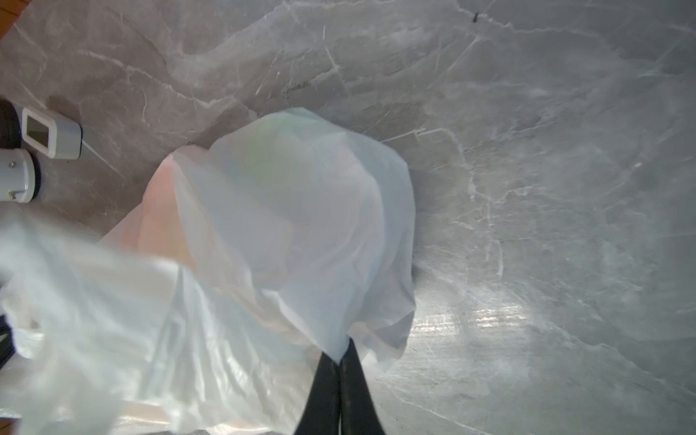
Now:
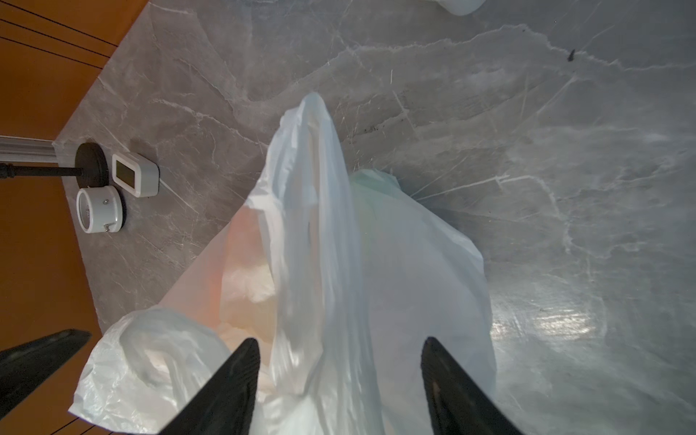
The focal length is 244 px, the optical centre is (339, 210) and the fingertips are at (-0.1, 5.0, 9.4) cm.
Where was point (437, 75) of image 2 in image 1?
[365, 32]
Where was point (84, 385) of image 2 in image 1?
out of view
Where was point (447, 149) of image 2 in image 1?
[373, 104]
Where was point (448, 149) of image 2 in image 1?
[373, 104]
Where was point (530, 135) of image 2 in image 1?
[442, 90]
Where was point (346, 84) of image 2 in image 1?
[281, 39]
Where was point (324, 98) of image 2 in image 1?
[260, 53]
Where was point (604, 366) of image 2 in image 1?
[500, 305]
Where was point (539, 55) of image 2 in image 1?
[450, 16]
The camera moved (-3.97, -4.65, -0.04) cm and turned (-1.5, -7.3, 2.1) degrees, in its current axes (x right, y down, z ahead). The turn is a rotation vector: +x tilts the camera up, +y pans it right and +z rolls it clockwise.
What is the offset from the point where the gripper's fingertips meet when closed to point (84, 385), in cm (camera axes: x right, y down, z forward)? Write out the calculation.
Match in image 1: out of view, so can't triangulate
Estimated depth ≈ 19.3 cm
Right of the camera ≈ -20.3 cm
Down from the camera ≈ 13.0 cm
From the fingertips = (right, down, depth) - fingertips = (-20.3, 13.0, 19.3) - (-0.1, 5.0, 9.4) = (-20.2, 8.0, 9.9) cm
Between the fingers? no
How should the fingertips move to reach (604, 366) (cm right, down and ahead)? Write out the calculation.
Match in image 1: (500, 305)
Lens distortion: small
Corrected for the turn = (500, 305) rotated by (1.5, 7.3, -2.1) degrees = (551, 300)
Disparity in y = 300 - 366 = -66 px
Pixels from centre = 300 - 210 = 90 px
Depth = (focal length * move down - pixels from centre * move ahead) / disparity = (244 * (-4.65) - 90 * (-0.04)) / (-66) = (-1134.6 - (-3.6)) / (-66) = -1131 / (-66) = 17.1 cm
Right of the camera ≈ 18.6 cm
Down from the camera ≈ 10.2 cm
From the fingertips = (right, down, depth) - fingertips = (18.6, 10.2, 17.1) - (-0.1, 5.0, 9.4) = (18.7, 5.2, 7.7) cm
Between the fingers? no
